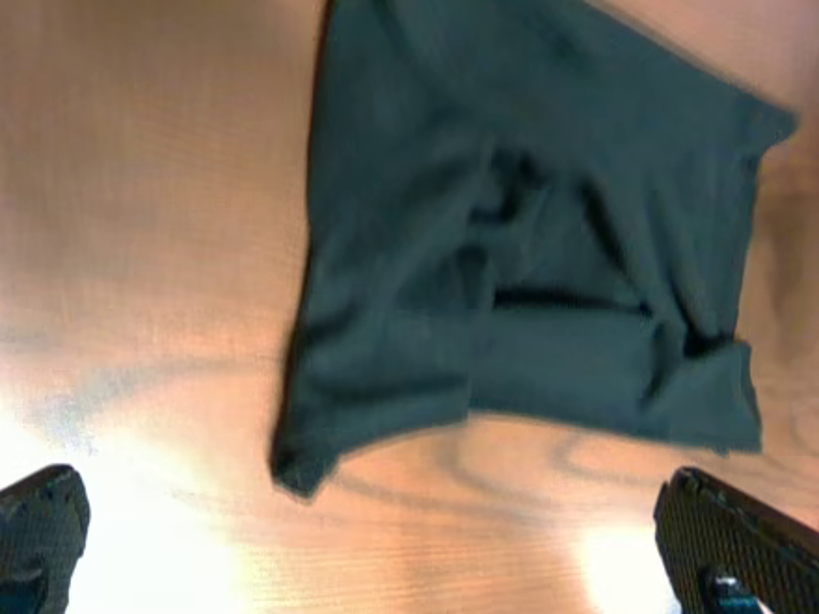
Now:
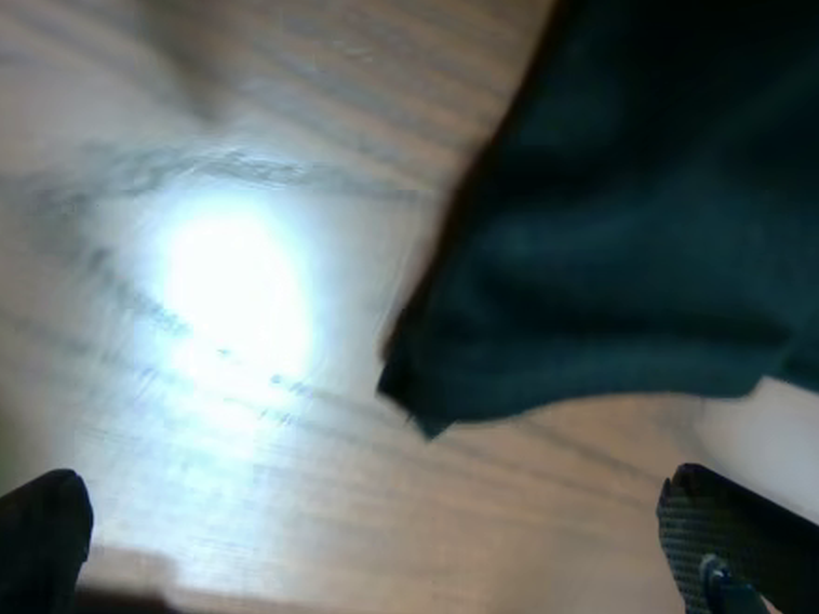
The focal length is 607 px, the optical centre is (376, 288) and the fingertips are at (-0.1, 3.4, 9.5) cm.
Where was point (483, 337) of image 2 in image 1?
[321, 413]
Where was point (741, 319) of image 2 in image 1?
[443, 379]
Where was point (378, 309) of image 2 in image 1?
[260, 434]
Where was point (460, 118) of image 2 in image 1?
[278, 313]
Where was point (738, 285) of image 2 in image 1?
[431, 360]
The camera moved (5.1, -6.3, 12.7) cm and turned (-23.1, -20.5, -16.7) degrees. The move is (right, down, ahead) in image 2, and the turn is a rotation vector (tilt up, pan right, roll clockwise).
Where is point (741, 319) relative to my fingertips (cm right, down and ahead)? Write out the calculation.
In image 1: (443, 379)
Lens distortion: small
Corrected for the turn = (443, 379) rotated by (23.1, 20.5, 16.7) degrees = (690, 181)
Shift in y = 181 − 319 = -138 px
Pixels from centre = 181 − 288 = -107 px
Depth = (focal length × move down − pixels from centre × move ahead) ÷ shift = (607 × (-6.3) − (-107) × 12.7) ÷ (-138) = (-3824.1 − (-1358.9)) ÷ (-138) = -2465.2 ÷ (-138) = 17.9 cm
Right of the camera = (x − centre x) × depth ÷ focal length = (741 − 376) × 17.9 ÷ 607 = 10.8 cm
Down from the camera = (y − centre y) × depth ÷ focal length = (319 − 288) × 17.9 ÷ 607 = 0.9 cm
Offset = (right, down, depth) − fingertips = (10.8, 0.9, 17.9) − (-0.1, 3.4, 9.5) = (10.9, -2.5, 8.4) cm
Is that point where the fingertips would close? no
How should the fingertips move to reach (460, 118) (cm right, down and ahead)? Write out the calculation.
In image 1: (278, 313)
Lens distortion: small
Corrected for the turn = (278, 313) rotated by (23.1, 20.5, 16.7) degrees = (534, 59)
Shift in x = 534 − 460 = 74 px
Pixels from centre = 534 − 376 = 158 px
Depth = (focal length × move right − pixels from centre × move ahead) ÷ shift = (607 × 5.1 − 158 × 12.7) ÷ 74 = (3095.7 − 2006.6) ÷ 74 = 1089.1 ÷ 74 = 14.7 cm
Right of the camera = (x − centre x) × depth ÷ focal length = (460 − 376) × 14.7 ÷ 607 = 2.0 cm
Down from the camera = (y − centre y) × depth ÷ focal length = (118 − 288) × 14.7 ÷ 607 = -4.1 cm
Offset = (right, down, depth) − fingertips = (2.0, -4.1, 14.7) − (-0.1, 3.4, 9.5) = (2.1, -7.5, 5.2) cm
Is that point where the fingertips would close? no
